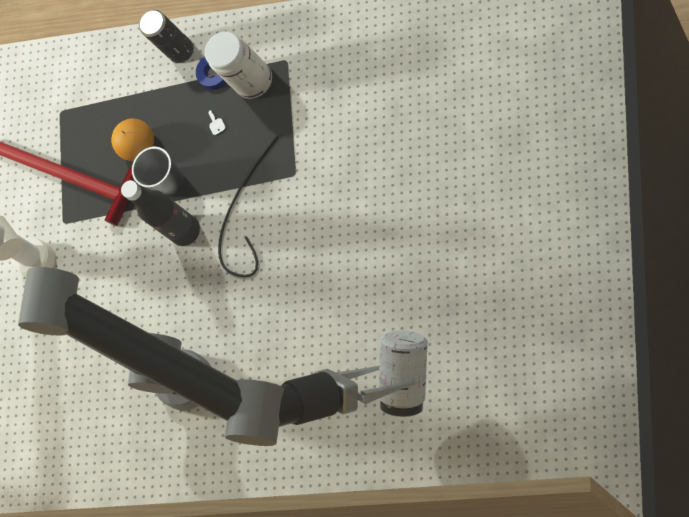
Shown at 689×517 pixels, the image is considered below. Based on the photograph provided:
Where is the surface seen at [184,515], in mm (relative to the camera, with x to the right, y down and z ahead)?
(-222, 358, 2667)

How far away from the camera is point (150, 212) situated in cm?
332.1

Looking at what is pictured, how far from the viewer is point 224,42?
3385mm

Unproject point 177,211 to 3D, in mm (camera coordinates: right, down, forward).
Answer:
(-294, -83, 3376)

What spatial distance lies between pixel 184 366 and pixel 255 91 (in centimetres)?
74.6

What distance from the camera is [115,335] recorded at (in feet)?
9.483

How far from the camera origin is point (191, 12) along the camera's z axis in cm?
450.1

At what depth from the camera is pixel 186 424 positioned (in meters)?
3.357

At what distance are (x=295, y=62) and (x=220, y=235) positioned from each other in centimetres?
35.0

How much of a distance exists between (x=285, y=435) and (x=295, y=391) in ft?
1.151

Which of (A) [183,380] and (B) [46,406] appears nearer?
(A) [183,380]

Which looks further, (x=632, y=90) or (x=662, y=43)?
(x=662, y=43)

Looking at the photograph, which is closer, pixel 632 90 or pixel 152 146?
pixel 632 90

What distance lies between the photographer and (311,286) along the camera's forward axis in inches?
132.01

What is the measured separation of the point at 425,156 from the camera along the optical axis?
335.3cm

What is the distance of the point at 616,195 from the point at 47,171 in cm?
108.1

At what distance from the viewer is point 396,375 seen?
3.069m

